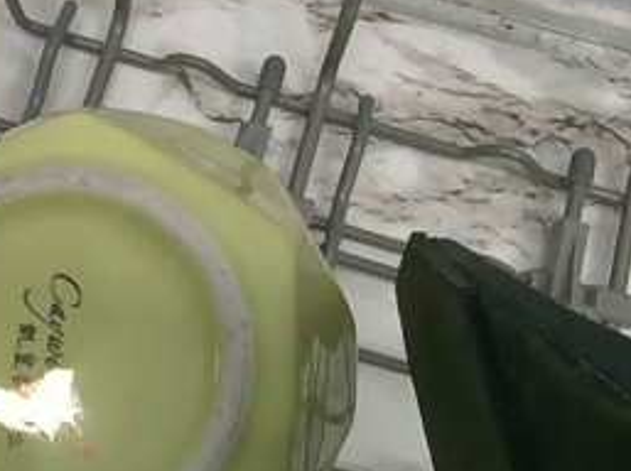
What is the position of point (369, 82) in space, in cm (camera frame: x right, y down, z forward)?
(1.4, -4.1, 25.9)

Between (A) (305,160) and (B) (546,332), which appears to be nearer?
(B) (546,332)

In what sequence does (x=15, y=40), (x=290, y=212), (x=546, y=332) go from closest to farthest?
(x=546, y=332) → (x=290, y=212) → (x=15, y=40)

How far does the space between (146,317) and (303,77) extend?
0.150 m

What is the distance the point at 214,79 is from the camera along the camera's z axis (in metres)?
0.251

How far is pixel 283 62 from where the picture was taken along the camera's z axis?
0.252 meters

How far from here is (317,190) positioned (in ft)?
0.823

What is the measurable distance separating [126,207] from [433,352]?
2.07 inches

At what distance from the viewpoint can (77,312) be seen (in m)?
0.115

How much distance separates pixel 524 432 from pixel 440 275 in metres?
0.033

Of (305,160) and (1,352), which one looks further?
(305,160)

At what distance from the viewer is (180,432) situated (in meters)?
0.115

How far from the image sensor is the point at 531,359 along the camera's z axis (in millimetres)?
107

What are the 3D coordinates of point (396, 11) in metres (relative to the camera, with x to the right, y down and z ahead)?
(0.022, -0.061, 0.263)

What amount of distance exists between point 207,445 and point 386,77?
0.162m

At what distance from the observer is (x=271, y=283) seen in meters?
0.122

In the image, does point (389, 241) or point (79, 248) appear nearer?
point (79, 248)

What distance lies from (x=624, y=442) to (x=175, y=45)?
0.189 meters

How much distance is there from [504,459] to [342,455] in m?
0.127

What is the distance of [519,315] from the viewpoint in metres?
0.113

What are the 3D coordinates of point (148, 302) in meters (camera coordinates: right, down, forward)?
(-0.020, 0.008, 0.116)

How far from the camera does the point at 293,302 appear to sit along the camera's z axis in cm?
12.4

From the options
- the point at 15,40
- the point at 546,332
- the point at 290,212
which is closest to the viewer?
the point at 546,332
